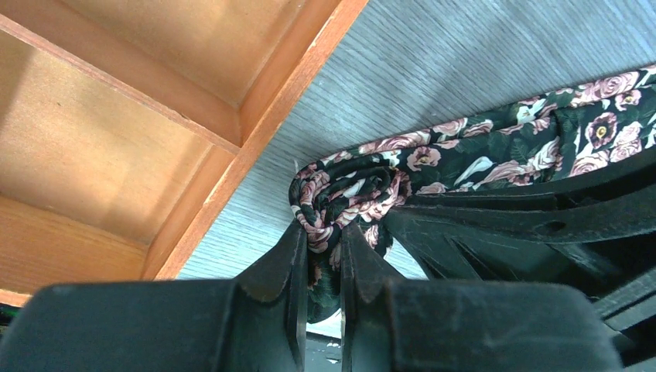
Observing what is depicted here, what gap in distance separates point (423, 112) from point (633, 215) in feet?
0.329

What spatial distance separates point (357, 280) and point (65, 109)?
130mm

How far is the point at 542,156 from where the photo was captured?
0.190 meters

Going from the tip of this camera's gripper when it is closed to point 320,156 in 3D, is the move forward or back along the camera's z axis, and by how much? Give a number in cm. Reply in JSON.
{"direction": "forward", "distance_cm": 2.1}

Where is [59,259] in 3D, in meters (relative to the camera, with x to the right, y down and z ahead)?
(-0.106, 0.028, 0.131)

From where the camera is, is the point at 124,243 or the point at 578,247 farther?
the point at 124,243

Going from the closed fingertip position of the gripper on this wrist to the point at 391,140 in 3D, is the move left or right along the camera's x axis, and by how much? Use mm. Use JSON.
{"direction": "right", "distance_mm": 36}

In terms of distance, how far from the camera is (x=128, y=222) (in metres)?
0.157

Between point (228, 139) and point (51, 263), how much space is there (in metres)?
0.090

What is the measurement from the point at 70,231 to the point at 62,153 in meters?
0.034

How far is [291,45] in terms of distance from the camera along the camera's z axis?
0.390ft

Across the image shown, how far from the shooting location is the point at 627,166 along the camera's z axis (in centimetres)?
11.9

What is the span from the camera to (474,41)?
0.162 metres

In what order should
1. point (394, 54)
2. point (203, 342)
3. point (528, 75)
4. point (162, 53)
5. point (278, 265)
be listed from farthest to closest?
point (528, 75) > point (394, 54) > point (162, 53) > point (278, 265) > point (203, 342)

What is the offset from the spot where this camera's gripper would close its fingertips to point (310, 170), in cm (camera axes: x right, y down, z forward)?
(-0.6, -2.6, 1.2)

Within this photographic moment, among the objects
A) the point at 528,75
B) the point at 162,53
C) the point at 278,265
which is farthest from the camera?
the point at 528,75

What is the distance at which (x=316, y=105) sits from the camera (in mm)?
157

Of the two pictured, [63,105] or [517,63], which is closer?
[63,105]

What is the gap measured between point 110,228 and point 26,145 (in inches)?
1.84

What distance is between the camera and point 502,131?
0.182 meters

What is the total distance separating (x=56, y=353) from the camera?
29 mm

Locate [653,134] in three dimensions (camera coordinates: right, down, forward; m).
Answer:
(0.205, -0.034, 0.208)

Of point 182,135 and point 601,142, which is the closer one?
point 182,135

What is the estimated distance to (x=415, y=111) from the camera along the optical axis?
0.172m

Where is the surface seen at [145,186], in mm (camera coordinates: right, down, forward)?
(-83, -1, 152)

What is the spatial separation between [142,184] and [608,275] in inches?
7.08

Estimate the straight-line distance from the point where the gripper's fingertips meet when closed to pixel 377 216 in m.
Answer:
0.029
